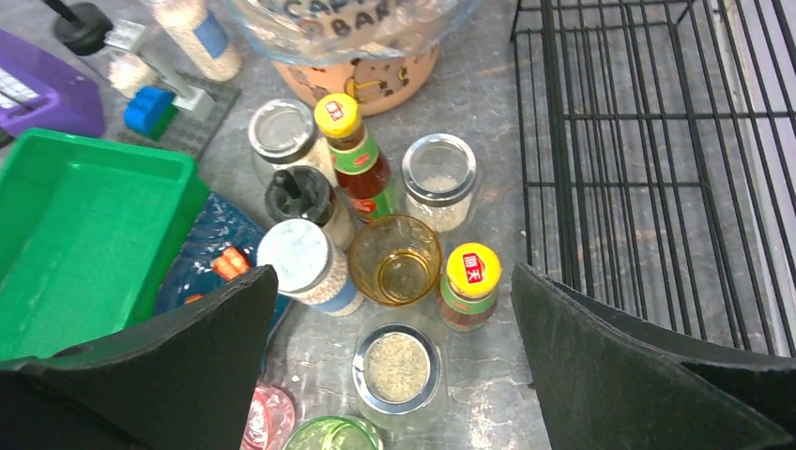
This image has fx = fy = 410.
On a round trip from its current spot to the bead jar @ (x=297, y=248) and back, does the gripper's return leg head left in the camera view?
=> no
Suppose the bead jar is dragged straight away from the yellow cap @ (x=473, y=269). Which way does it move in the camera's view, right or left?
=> left
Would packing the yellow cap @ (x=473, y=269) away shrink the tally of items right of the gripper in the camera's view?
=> yes
